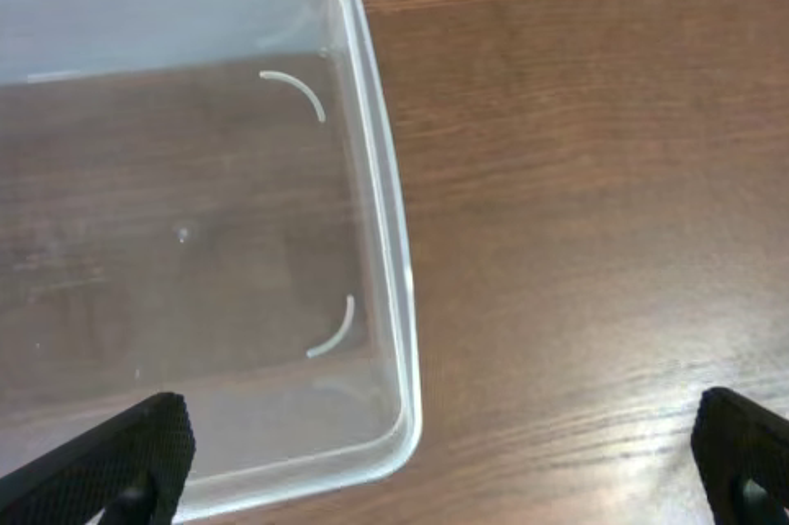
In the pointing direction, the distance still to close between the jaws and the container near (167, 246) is 164 mm.
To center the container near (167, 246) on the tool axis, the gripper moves 139 mm to the left and 51 mm down.
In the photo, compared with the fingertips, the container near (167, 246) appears higher.
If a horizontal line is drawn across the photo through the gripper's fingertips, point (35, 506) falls below it.
